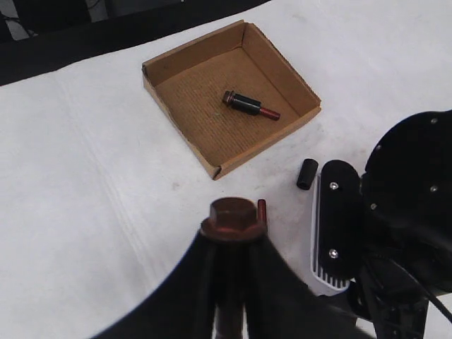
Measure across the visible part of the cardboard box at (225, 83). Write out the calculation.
Physical size ≈ 15.8 cm
Endpoints: (193, 40), (271, 146)
Apparent size = sqrt((271 - 193)^2 + (146 - 40)^2) = 132 px
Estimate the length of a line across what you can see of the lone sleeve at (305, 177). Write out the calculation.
Physical size ≈ 3.9 cm
Endpoints: (301, 189), (312, 159)
Apparent size = sqrt((312 - 301)^2 + (189 - 159)^2) = 32 px
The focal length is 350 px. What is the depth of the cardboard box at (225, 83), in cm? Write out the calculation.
Depth = focal length * physical size / apparent size = 350 * 15.8 / 132 = 41.9 cm
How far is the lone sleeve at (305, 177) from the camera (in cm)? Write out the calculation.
Depth = focal length * physical size / apparent size = 350 * 3.9 / 32 = 42.7 cm
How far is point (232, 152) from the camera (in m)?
0.410
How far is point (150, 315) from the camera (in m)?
0.068
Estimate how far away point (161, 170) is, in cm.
38.6
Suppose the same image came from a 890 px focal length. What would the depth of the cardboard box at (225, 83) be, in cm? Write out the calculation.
Depth = focal length * physical size / apparent size = 890 * 15.8 / 132 = 106.5 cm
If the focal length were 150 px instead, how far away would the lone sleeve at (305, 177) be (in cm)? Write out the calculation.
Depth = focal length * physical size / apparent size = 150 * 3.9 / 32 = 18.3 cm
